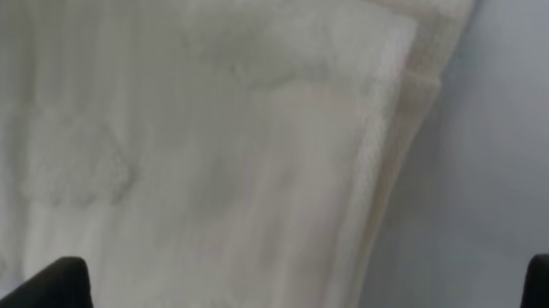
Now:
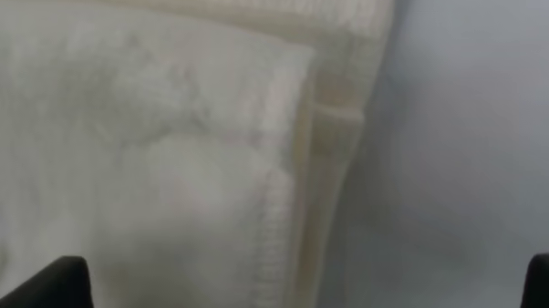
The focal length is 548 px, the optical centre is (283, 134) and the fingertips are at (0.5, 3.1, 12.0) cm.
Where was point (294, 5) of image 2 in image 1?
out of view
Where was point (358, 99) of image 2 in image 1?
[437, 69]
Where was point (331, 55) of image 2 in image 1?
[423, 30]
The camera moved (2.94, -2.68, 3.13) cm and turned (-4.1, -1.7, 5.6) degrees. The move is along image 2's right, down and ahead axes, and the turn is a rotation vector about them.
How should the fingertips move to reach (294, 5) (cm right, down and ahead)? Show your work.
In image 1: out of view, so can't triangulate
Estimated depth: about 11.7 cm
Right of the camera = (x - centre x) * depth / focal length = (294 - 283) * 11.7 / 548 = 0.2 cm
Down from the camera = (y - centre y) * depth / focal length = (5 - 134) * 11.7 / 548 = -2.8 cm
From the fingertips = (right, down, depth) - fingertips = (0.2, -2.8, 11.7) - (0.5, 3.1, 12.0) = (-0.3, -5.9, -0.3) cm
Would the fingertips close on that exact spot? no
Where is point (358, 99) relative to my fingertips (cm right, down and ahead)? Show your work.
In image 1: (437, 69)
Lens distortion: small
With the camera's turn undone = (437, 69) rotated by (4.1, 1.7, -5.6) degrees = (447, 12)
Parallax in x = 447 - 358 = 89 px
Pixels from centre = 447 - 283 = 164 px
Depth = (focal length * move right - pixels from centre * move ahead) / parallax = (548 * 2.94 - 164 * 3.13) / 89 = (1611.12 - 513.32) / 89 = 1097.8 / 89 = 12.3 cm
Right of the camera = (x - centre x) * depth / focal length = (358 - 283) * 12.3 / 548 = 1.7 cm
Down from the camera = (y - centre y) * depth / focal length = (99 - 134) * 12.3 / 548 = -0.8 cm
From the fingertips = (right, down, depth) - fingertips = (1.7, -0.8, 12.3) - (0.5, 3.1, 12.0) = (1.2, -3.9, 0.3) cm
Would the fingertips close on that exact spot? no
